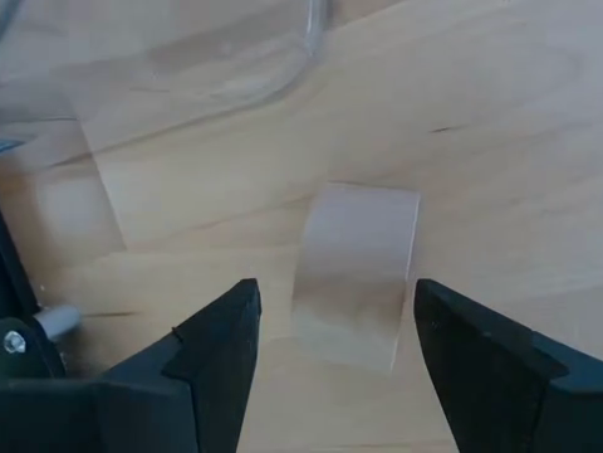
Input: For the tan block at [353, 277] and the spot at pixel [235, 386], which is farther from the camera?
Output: the tan block at [353, 277]
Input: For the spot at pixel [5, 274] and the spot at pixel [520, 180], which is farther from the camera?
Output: the spot at pixel [5, 274]
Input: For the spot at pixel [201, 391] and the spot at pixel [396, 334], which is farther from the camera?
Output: the spot at pixel [396, 334]
